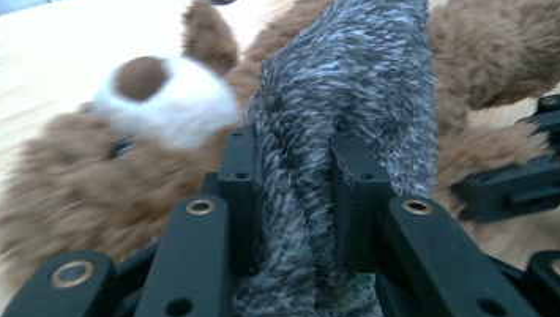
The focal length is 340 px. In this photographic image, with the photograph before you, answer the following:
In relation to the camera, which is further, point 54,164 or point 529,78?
point 529,78

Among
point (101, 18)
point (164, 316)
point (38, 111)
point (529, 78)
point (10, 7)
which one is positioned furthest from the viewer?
point (10, 7)

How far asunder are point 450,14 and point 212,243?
18.6 centimetres

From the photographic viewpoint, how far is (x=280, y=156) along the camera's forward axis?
0.324ft

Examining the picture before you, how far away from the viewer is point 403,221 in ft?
0.232

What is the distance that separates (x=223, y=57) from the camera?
0.228 metres

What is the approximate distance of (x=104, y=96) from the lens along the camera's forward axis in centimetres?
11.8

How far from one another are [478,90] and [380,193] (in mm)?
133

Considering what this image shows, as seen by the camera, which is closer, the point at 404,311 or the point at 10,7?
the point at 404,311

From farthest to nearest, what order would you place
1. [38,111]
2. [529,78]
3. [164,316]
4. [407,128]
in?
[38,111] > [529,78] > [407,128] > [164,316]

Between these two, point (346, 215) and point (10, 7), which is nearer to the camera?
point (346, 215)

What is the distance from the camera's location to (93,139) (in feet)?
0.373

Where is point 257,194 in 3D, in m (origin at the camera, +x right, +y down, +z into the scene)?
(-0.006, 0.009, 0.089)

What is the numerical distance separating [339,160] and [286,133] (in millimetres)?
19

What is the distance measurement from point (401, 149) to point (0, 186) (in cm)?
24.8

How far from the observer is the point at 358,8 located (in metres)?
0.110

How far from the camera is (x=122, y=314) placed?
0.061 meters

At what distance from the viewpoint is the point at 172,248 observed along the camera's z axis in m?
0.062

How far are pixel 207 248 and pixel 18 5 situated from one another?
6.179ft

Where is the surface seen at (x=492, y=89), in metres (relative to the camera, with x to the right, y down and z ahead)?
(0.112, -0.036, 0.183)

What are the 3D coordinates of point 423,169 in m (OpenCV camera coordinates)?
(0.045, 0.004, 0.110)

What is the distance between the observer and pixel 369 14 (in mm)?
109

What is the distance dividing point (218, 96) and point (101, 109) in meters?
0.041
